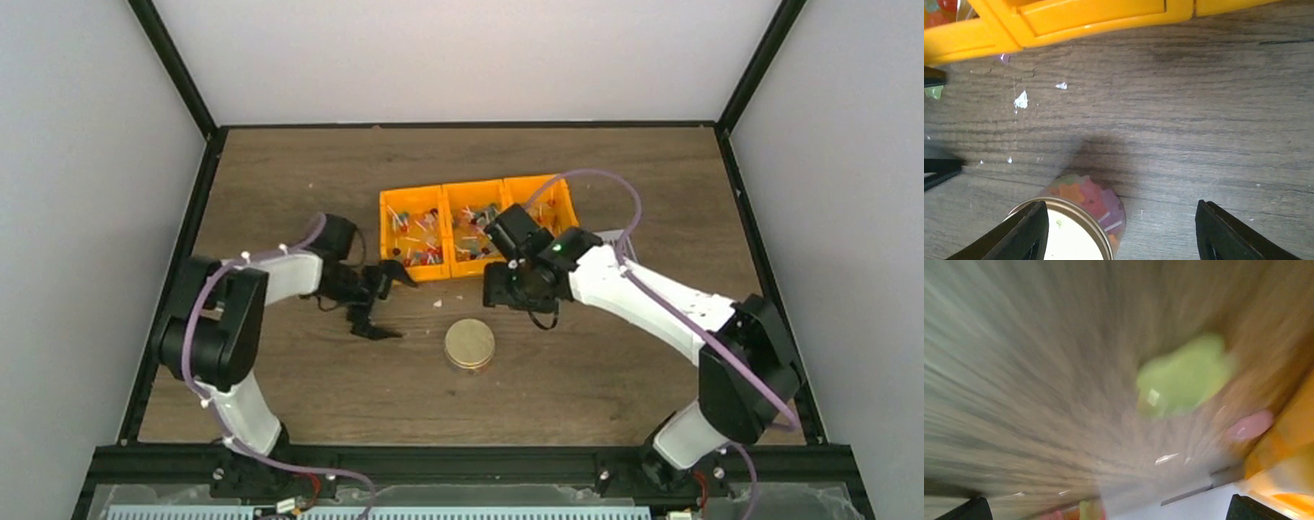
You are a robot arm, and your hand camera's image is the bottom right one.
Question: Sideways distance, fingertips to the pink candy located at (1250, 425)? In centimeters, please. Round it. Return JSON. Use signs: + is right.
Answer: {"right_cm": 7}

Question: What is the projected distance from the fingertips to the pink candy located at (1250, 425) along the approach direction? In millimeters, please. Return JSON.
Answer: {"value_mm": 39}

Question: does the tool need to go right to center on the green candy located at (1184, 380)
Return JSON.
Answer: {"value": true}

